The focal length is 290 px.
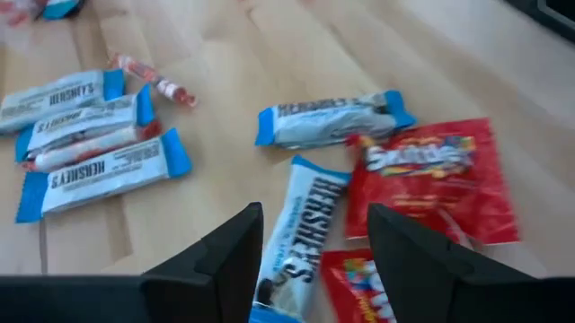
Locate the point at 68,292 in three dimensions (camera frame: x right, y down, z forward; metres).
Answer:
(-0.027, 0.016, 0.035)

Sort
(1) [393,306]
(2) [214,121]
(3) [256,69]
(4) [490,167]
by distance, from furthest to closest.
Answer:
1. (3) [256,69]
2. (2) [214,121]
3. (4) [490,167]
4. (1) [393,306]

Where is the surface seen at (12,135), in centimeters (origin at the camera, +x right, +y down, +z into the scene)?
(-19.2, -2.0, 19.9)

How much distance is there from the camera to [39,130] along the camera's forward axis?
0.616 ft

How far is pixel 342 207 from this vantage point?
155 millimetres

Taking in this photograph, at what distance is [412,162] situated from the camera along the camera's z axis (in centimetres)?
15.0

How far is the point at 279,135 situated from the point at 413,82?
10.2 cm

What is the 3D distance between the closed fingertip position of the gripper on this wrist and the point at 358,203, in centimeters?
4.3

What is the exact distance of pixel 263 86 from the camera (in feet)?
0.675

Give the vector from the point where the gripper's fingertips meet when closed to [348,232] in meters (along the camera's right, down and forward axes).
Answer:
(0.019, 0.015, 0.036)

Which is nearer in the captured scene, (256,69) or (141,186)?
(141,186)

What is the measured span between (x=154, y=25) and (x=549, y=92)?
30.3 centimetres

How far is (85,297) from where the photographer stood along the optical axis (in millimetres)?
36

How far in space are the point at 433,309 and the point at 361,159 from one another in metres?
0.100

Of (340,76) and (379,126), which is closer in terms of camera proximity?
(379,126)

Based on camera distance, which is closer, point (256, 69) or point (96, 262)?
point (96, 262)

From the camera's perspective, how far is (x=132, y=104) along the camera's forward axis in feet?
0.630

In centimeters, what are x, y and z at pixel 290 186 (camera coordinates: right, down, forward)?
(0.0, 1.2, 15.4)

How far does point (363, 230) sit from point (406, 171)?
0.121 ft

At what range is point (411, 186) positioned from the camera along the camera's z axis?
14.4cm

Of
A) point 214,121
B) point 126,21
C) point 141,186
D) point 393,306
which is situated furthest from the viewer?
point 126,21

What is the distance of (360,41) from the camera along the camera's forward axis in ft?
0.728

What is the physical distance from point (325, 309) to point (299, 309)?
0.042 ft

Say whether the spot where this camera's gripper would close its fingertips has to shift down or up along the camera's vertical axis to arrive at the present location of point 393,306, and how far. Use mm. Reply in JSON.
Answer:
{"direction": "down", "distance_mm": 23}

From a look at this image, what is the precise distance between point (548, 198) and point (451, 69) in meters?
0.101

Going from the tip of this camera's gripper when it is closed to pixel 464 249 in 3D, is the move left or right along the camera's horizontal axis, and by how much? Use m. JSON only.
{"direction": "right", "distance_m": 0.032}

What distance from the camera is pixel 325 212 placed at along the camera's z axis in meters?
0.145
